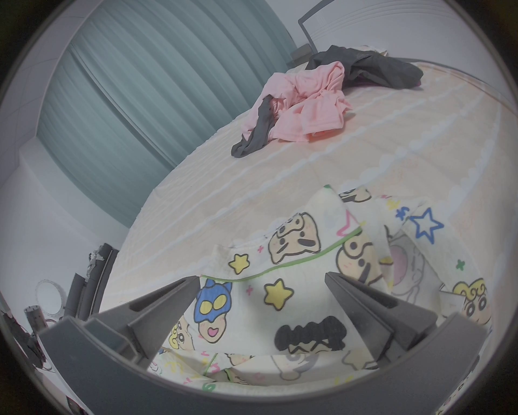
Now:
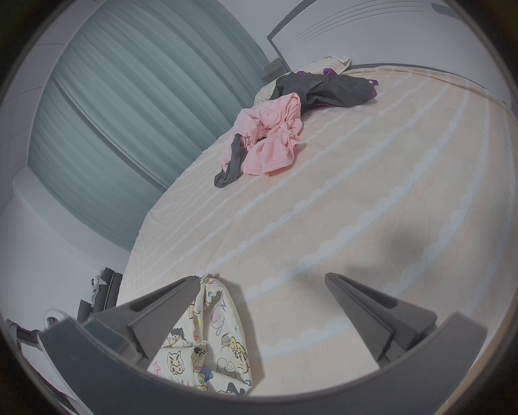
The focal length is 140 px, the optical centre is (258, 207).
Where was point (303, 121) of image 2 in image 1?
[345, 95]
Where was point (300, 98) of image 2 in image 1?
[344, 68]
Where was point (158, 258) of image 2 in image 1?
[154, 236]
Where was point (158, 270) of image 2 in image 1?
[152, 251]
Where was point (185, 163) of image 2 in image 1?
[197, 142]
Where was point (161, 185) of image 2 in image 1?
[170, 164]
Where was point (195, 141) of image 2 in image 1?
[210, 121]
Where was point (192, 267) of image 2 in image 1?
[194, 251]
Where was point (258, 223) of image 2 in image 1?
[301, 194]
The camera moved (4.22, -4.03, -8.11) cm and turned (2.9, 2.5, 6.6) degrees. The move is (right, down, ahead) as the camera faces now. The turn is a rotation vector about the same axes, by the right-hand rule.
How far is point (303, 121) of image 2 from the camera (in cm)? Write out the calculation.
Match in image 1: (345, 95)
Lens distortion: too large to triangulate
Estimated depth ≈ 37.0 cm
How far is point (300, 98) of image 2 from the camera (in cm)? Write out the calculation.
Match in image 1: (344, 68)
Lens distortion: too large to triangulate
Estimated depth ≈ 31.8 cm
